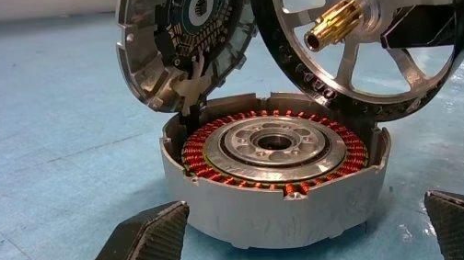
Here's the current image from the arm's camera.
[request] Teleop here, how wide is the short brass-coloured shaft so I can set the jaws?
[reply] 0.010m
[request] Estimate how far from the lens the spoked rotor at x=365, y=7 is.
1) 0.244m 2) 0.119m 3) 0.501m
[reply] 2
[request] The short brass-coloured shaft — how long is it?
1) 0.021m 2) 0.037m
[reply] 1
